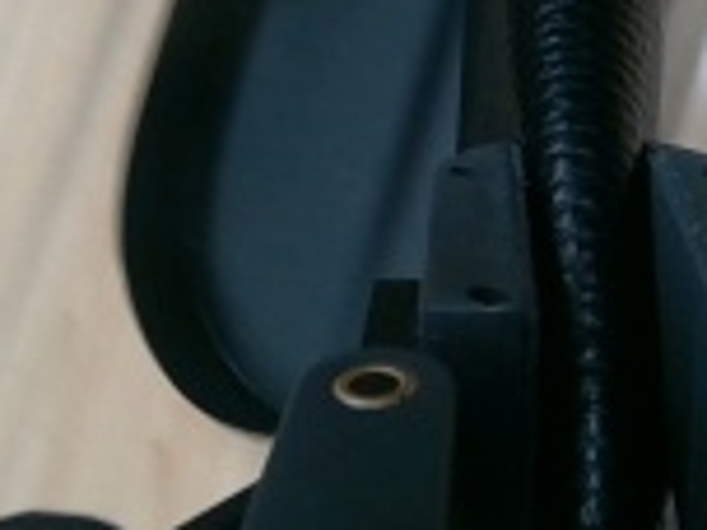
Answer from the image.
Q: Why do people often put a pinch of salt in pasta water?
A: To season the pasta
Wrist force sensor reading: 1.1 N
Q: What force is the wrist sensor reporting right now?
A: 1.1 N
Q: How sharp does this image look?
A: Quite blurry and soft
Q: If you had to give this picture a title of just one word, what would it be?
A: Machinery
Q: what is distance of the point at column 290, row 81 to the camera
A: About 0.330 m.
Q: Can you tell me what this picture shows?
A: It shows a close view of dark mechanical parts, including a ribbed black tube and a piece with a brass-coloured ring, over a pale wood-like surface.
